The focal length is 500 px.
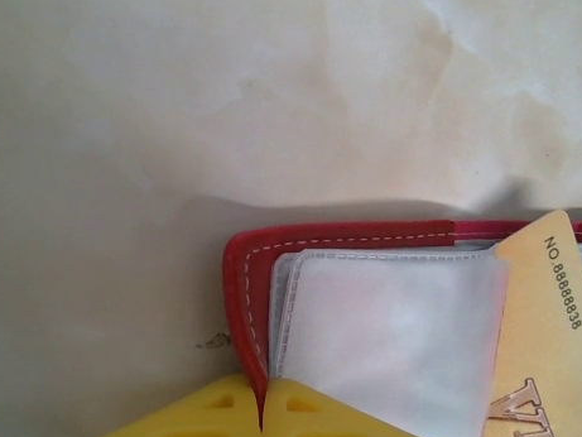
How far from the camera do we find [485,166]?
11.8 centimetres

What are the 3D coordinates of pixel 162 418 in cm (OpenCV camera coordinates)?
(-1.9, 3.0, 7.3)

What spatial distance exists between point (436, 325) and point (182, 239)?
5.7 centimetres

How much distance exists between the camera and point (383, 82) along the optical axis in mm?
99

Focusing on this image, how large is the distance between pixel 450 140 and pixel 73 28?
0.257 ft

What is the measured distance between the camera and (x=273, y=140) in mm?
90

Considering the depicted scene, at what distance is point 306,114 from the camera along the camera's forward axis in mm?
93

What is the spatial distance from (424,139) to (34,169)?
0.250 feet

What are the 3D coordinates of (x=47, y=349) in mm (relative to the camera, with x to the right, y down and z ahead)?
(-40, 21, 78)

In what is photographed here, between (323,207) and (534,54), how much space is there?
6.5 cm

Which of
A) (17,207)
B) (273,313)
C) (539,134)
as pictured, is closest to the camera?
(17,207)

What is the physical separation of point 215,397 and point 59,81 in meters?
0.06

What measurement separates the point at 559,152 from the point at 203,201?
9.5cm

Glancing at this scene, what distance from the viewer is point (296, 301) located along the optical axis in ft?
0.31

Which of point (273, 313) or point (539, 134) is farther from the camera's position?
point (539, 134)

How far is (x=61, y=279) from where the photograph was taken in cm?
7.7

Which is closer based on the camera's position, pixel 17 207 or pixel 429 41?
pixel 17 207

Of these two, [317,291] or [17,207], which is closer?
[17,207]

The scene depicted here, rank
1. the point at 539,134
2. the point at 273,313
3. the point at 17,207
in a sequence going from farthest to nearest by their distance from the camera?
the point at 539,134
the point at 273,313
the point at 17,207

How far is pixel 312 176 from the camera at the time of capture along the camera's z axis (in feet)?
0.31

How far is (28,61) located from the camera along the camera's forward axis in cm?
6.9

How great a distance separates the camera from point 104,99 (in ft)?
0.25

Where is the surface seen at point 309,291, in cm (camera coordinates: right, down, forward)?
(0.3, 1.4, 9.4)
